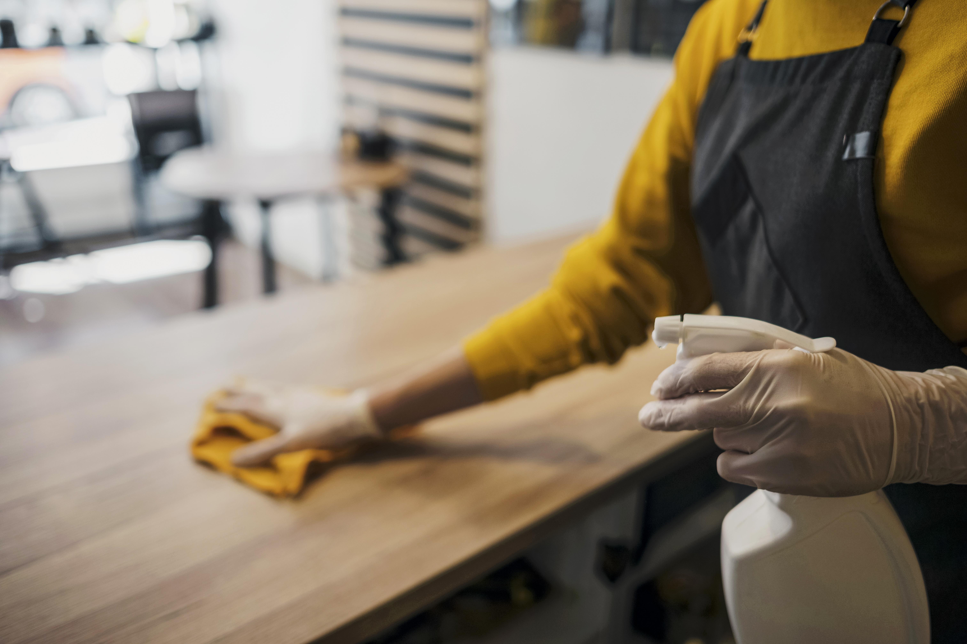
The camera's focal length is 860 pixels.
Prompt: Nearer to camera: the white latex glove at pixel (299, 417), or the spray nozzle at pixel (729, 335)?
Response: The spray nozzle.

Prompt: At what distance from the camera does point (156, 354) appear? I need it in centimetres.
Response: 97.5 centimetres.

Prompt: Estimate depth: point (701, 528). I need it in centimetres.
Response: 99.8 centimetres.

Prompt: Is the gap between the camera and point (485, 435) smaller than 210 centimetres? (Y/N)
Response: Y.

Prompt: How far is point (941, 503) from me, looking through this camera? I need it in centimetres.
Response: 58.1 centimetres.

